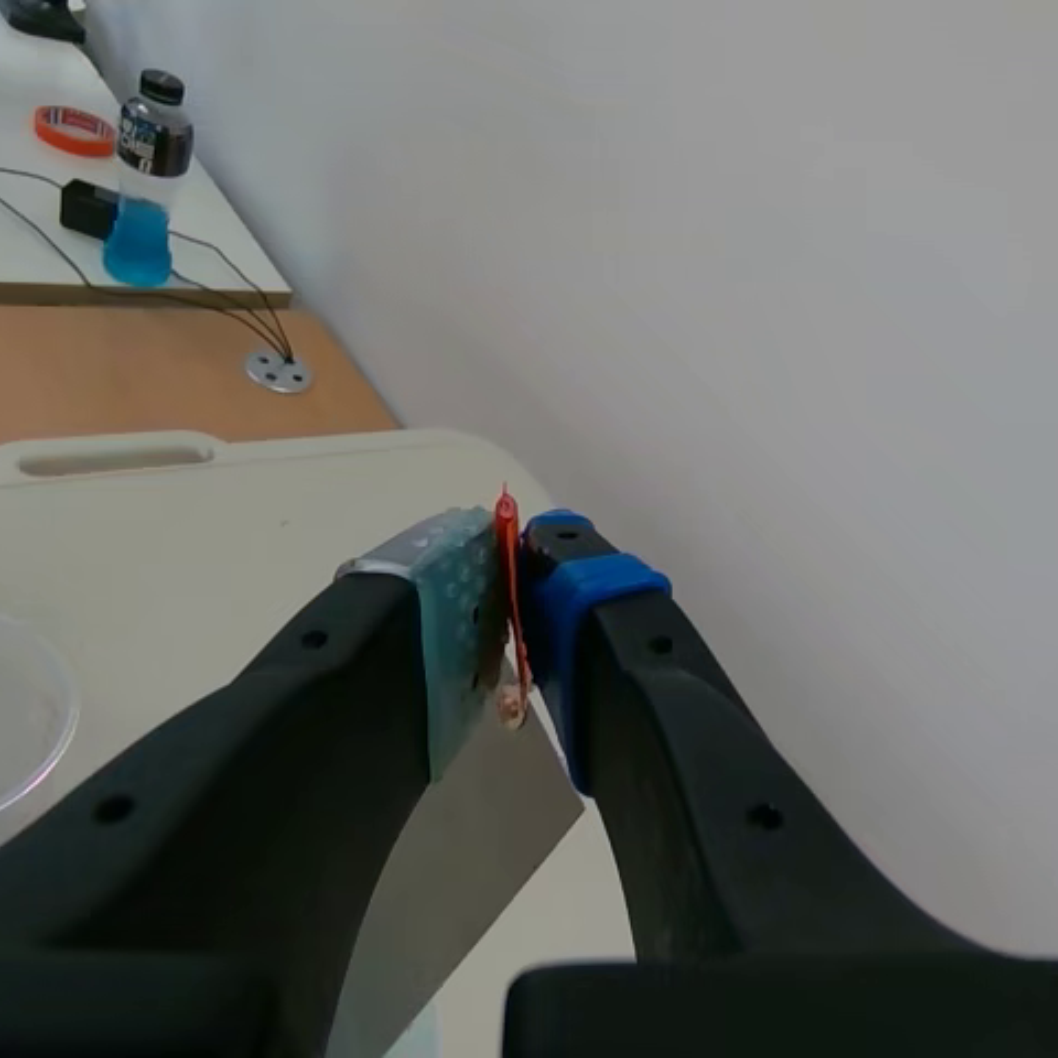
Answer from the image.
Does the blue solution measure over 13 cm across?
no

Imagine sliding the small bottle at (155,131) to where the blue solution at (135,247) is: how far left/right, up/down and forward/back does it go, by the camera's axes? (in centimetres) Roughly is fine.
7 cm left, 8 cm down and 10 cm forward

